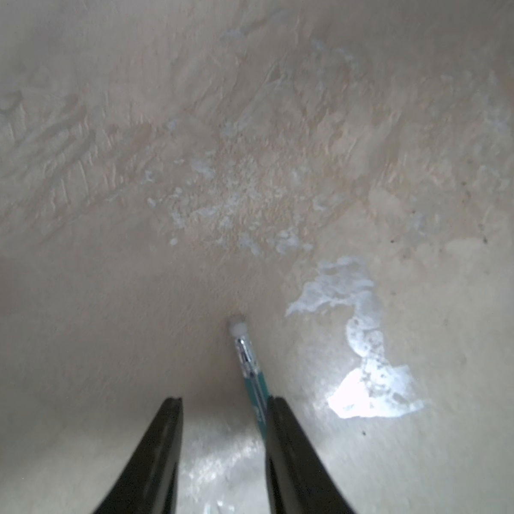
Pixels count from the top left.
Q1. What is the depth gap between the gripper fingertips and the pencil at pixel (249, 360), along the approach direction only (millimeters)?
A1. 11mm

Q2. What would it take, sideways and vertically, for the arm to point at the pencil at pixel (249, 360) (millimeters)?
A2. Right 7mm, up 12mm

